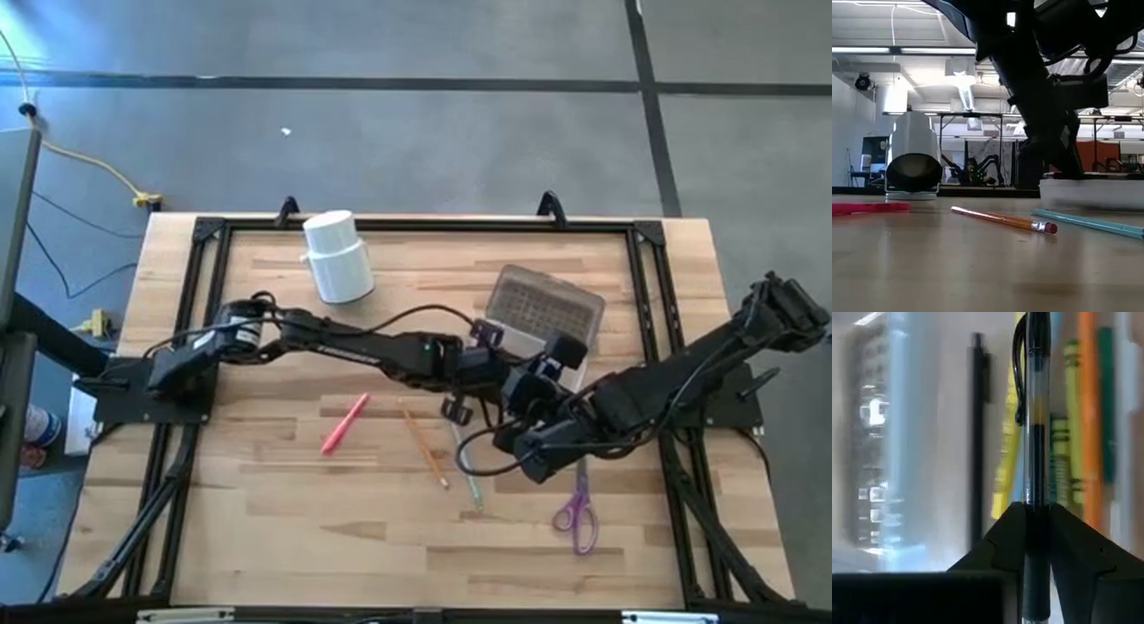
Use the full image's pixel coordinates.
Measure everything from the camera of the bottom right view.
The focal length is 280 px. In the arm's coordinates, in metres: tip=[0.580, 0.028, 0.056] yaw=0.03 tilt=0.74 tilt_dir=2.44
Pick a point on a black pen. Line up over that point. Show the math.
Black pen: at (978, 442)
Spot straight below the gripper: (1075, 517)
Error right in the picture ≈ -0.058 m
Error up in the picture ≈ 0.043 m
Picture right, in the arm's axes = (cos(yaw), sin(yaw)) = (cos(0.03), sin(0.03)) = (1.000, 0.030)
Picture up, in the arm's axes = (-sin(yaw), cos(yaw)) = (-0.030, 1.000)
Move = error right × picture right + error up × picture up = -0.058 × (1.000, 0.030) + 0.043 × (-0.030, 1.000) = (-0.059, 0.041) m
New position = tip + move = (0.580, 0.028) + (-0.059, 0.041) = (0.521, 0.069) m
Length of the move = √((-0.059)² + 0.041²) = 0.072 m
Lined up to begin with (within 0.02 m)? 0.072 ≥ 0.02, so no
